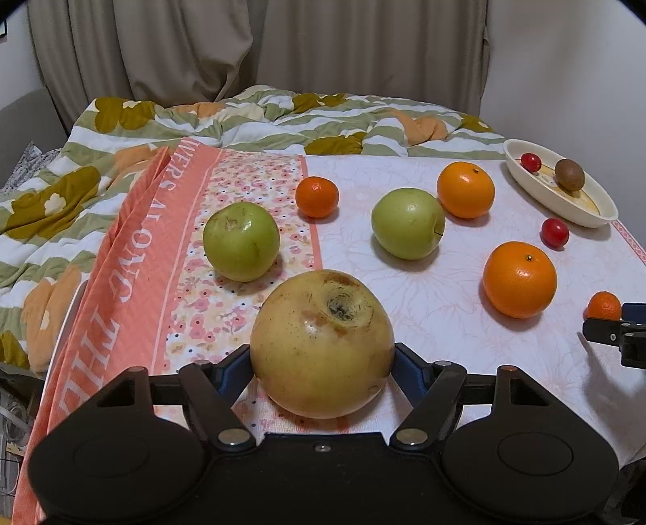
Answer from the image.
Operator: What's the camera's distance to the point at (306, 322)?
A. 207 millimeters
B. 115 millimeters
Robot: B.
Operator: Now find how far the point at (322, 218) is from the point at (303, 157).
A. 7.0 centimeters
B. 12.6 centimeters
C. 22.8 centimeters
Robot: B.
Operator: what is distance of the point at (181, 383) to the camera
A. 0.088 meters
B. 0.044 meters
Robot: A.
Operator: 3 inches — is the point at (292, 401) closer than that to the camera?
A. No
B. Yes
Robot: A.
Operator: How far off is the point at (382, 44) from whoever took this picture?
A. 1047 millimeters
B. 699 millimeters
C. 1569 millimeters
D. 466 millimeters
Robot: A.
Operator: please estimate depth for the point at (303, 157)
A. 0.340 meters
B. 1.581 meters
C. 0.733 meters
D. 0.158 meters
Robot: A.
